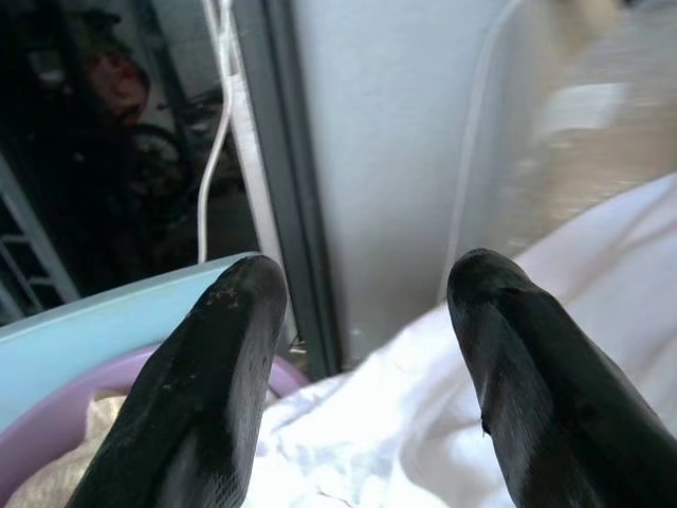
Measured from the camera, the farther of point (557, 338) and point (623, 205) is point (623, 205).
A straight line from point (89, 88) to point (623, 205) would be 56.7 in long.
From point (315, 135) to point (143, 384) it is 28.5 in.
In terms of distance to the camera, between point (143, 384) and point (383, 91) the larger belongs to point (383, 91).
From where the picture was taken, point (607, 242) is about 6.3 in away.
The estimated depth of point (89, 88) from the camera is 48.7 in.
The distance from the camera to point (315, 135) comes out to 29.5 in.
Taking depth into account, point (607, 242) and point (383, 91) are 22.8 in apart.
